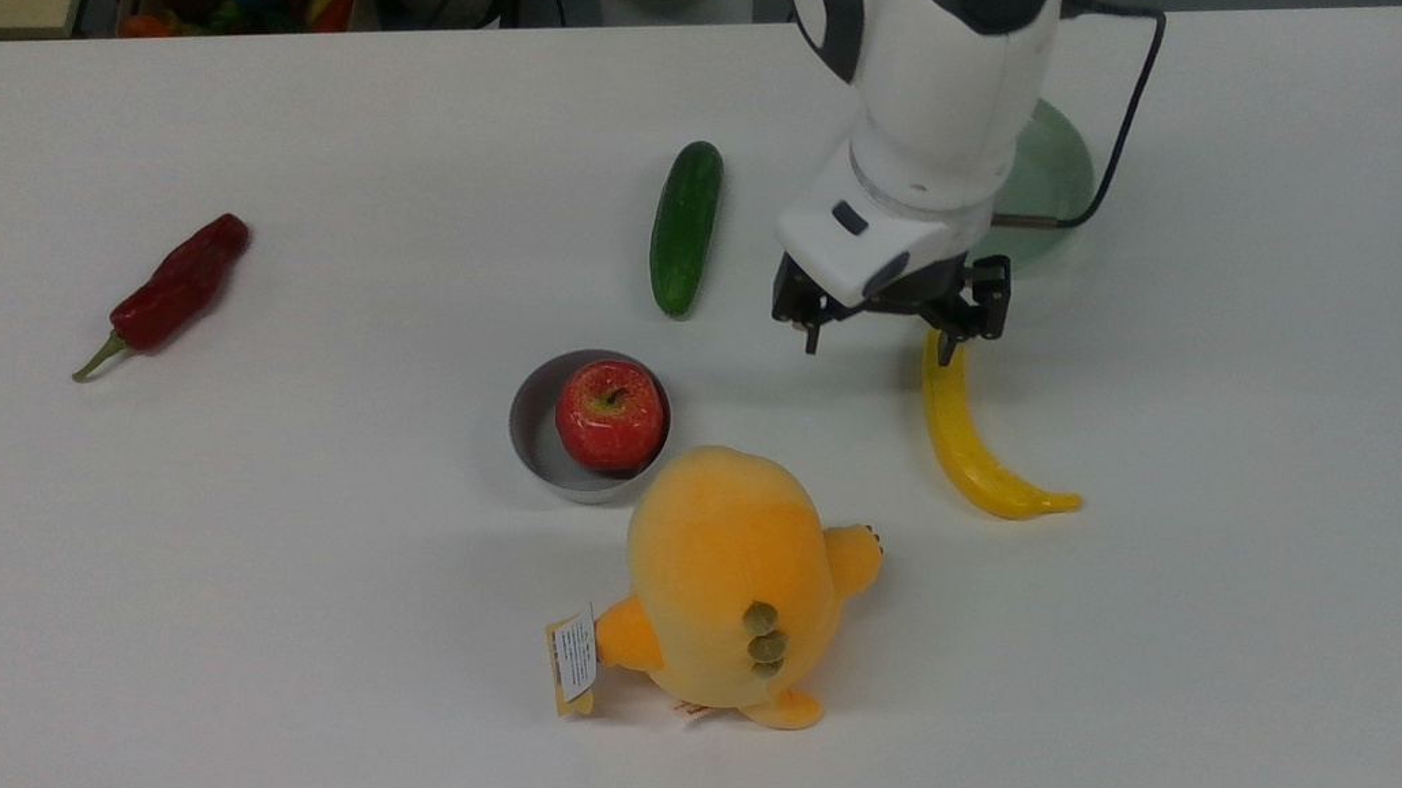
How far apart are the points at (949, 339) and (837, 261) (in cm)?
19.3
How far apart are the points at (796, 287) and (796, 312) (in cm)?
3.8
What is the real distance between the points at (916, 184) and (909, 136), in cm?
3.5
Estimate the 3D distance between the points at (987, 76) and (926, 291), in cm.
18.5
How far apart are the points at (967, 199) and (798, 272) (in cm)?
14.9
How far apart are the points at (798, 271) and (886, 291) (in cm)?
6.2
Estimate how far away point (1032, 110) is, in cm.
58.6
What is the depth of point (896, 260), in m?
0.644
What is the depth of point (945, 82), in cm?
54.9
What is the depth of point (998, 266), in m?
0.756
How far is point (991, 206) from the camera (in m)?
0.648
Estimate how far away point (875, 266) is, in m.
0.637
